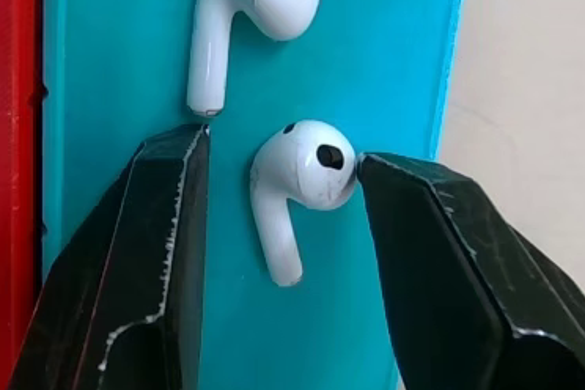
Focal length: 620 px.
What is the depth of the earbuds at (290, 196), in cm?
11.2
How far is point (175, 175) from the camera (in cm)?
8.7
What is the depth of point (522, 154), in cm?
13.2
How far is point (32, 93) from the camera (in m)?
0.068
